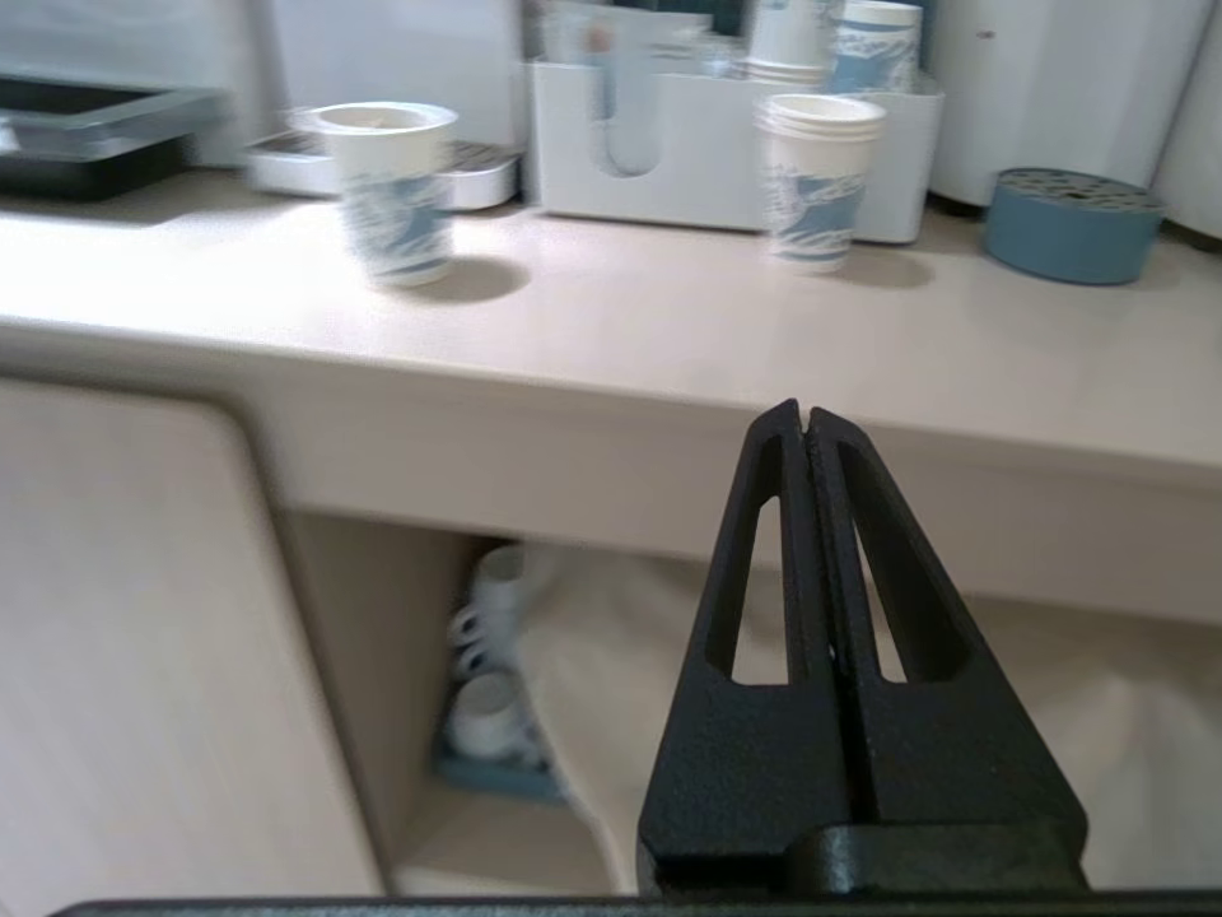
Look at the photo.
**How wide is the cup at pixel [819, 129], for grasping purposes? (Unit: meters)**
0.065 meters or so.

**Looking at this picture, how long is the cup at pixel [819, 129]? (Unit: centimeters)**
About 10.8 centimeters.

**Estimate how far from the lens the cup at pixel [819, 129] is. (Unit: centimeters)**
It's roughly 49.0 centimeters from the lens.

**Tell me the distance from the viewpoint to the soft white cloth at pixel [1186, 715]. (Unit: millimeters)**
Somewhere near 636 millimeters.

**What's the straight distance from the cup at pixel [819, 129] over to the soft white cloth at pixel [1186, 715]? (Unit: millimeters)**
Just about 517 millimeters.

